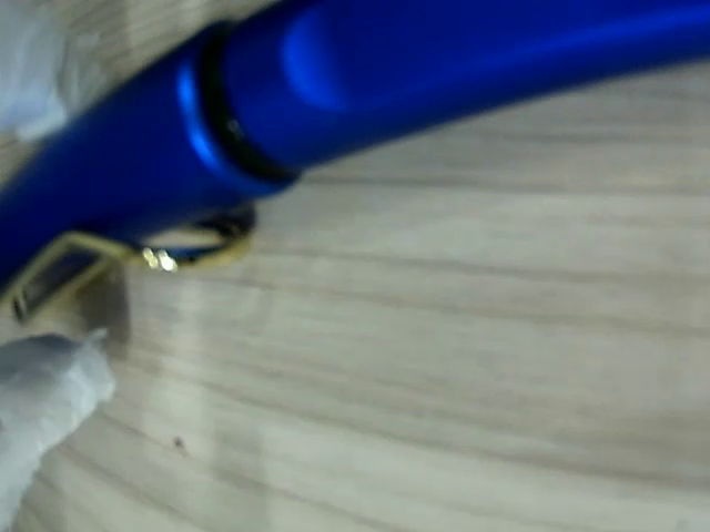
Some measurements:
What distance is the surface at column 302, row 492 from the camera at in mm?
54 mm
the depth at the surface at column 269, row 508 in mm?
57 mm
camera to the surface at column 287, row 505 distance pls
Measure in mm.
55 mm
